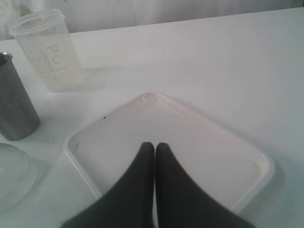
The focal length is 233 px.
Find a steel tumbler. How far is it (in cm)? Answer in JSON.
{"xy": [14, 105], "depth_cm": 35.5}
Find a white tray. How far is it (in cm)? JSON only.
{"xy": [263, 164], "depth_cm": 27.9}
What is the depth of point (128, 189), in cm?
7.6
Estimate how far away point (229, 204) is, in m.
0.25
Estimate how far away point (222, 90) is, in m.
0.41
